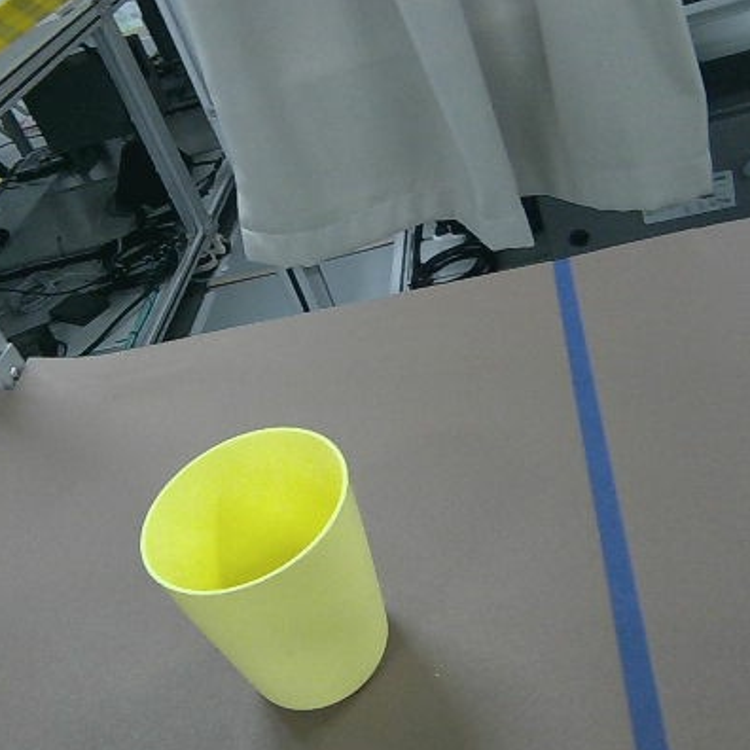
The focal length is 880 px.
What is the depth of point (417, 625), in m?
0.347
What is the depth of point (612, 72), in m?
0.973
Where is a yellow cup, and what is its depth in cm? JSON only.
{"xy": [252, 536], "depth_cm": 35.1}
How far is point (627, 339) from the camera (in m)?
0.445
